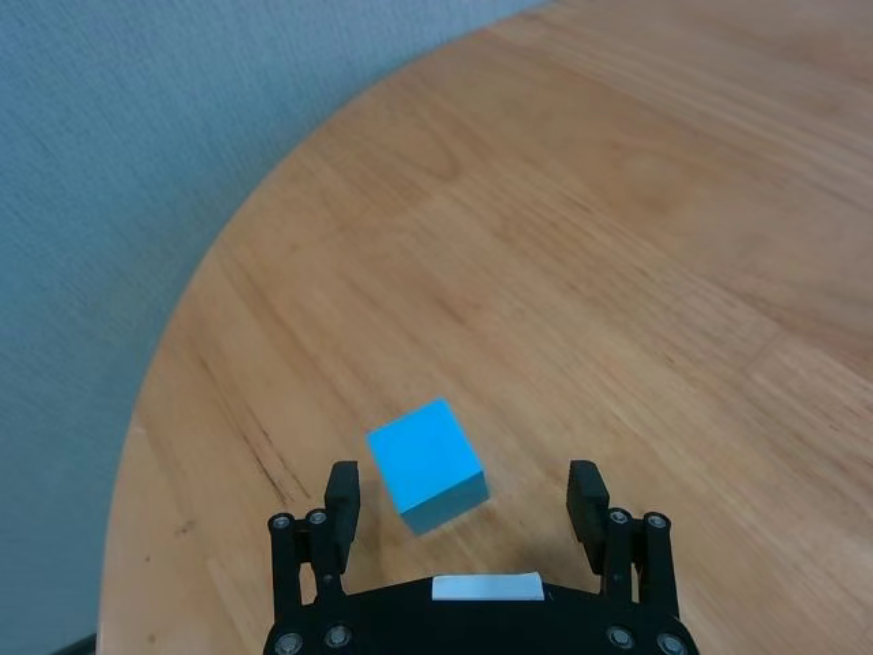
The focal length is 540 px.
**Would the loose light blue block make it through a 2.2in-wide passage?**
yes

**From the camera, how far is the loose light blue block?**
roughly 6.8in

